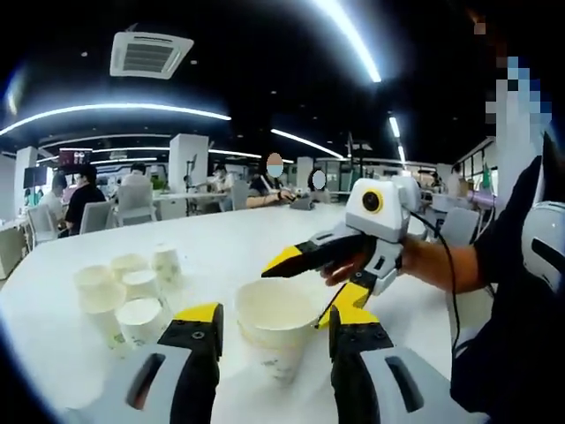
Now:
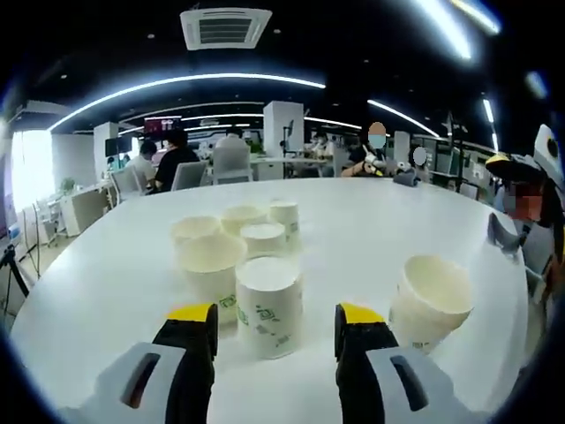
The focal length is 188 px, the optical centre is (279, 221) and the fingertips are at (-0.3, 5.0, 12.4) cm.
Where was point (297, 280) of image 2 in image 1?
[158, 315]
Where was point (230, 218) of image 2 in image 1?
[116, 267]
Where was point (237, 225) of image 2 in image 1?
[121, 273]
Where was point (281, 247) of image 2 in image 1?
[154, 289]
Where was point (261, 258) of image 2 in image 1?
[136, 300]
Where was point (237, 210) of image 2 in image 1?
[122, 259]
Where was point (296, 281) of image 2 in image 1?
[157, 316]
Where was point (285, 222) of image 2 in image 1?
[165, 265]
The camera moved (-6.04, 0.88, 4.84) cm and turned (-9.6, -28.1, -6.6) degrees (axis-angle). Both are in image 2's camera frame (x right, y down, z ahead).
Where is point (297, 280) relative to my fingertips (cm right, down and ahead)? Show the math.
Same point in image 1: (158, 315)
Lens distortion: too large to triangulate
Estimated depth ≈ 13.6 cm
Right of the camera = (x − centre x) × depth / focal length = (297 − 279) × 13.6 / 188 = 1.3 cm
Down from the camera = (y − centre y) × depth / focal length = (280 − 221) × 13.6 / 188 = 4.3 cm
From the fingertips = (right, down, depth) − fingertips = (1.3, 4.3, 13.6) − (-0.3, 5.0, 12.4) = (1.6, -0.7, 1.2) cm
Would the fingertips close on that exact spot? maybe
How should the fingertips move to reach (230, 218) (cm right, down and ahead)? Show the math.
Same point in image 1: (116, 267)
Lens distortion: too large to triangulate
Estimated depth ≈ 25.3 cm
Right of the camera = (x − centre x) × depth / focal length = (230 − 279) × 25.3 / 188 = -6.6 cm
Down from the camera = (y − centre y) × depth / focal length = (218 − 221) × 25.3 / 188 = -0.4 cm
From the fingertips = (right, down, depth) − fingertips = (-6.6, -0.4, 25.3) − (-0.3, 5.0, 12.4) = (-6.3, -5.4, 12.9) cm
Would the fingertips close on that exact spot? no
